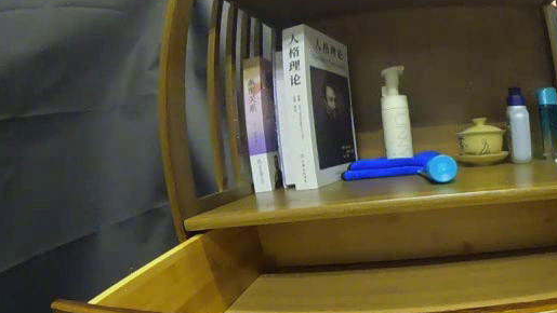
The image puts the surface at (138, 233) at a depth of 37.0 inches.
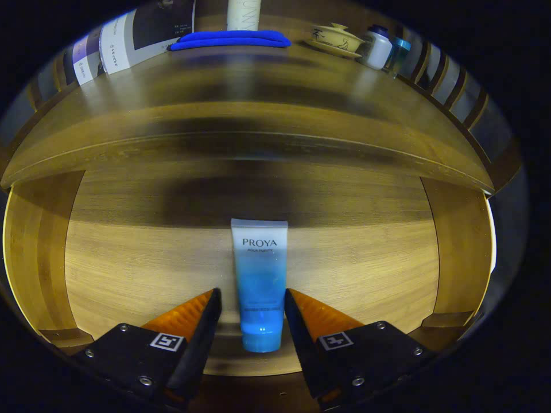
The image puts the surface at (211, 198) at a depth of 6.6 inches.
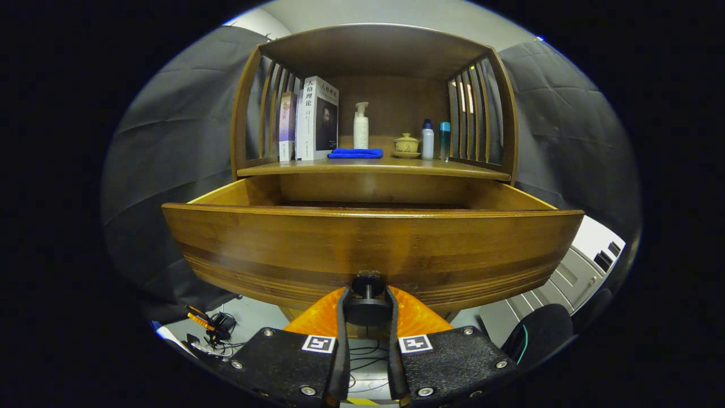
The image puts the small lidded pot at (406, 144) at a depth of 18.6 inches.
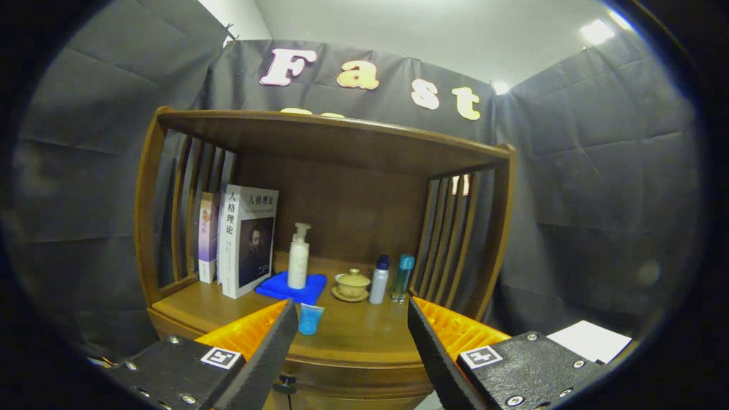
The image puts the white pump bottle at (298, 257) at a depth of 19.8 inches.
